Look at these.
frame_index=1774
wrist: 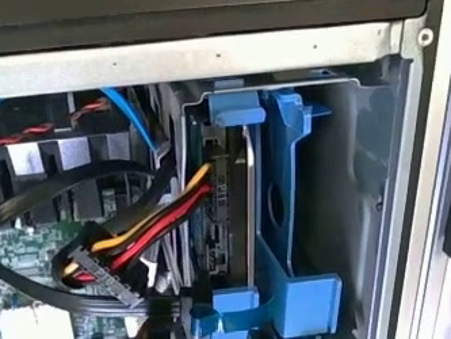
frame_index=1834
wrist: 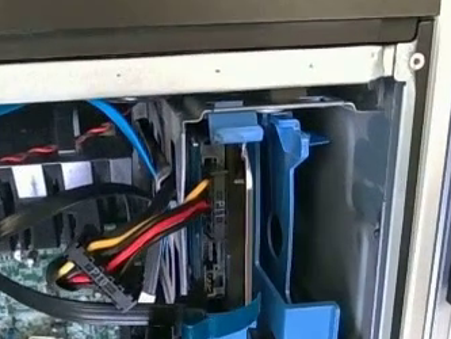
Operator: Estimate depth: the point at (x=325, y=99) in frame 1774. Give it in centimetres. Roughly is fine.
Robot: 22
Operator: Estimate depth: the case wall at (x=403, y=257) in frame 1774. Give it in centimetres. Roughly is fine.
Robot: 19
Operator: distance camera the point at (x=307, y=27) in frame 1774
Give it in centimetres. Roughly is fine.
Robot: 15
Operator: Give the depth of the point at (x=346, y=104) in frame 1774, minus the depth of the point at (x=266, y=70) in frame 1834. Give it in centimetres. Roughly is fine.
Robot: 6
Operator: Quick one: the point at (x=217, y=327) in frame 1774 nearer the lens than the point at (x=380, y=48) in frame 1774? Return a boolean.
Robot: false
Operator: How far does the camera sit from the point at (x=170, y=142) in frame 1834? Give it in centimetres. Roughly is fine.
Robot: 21
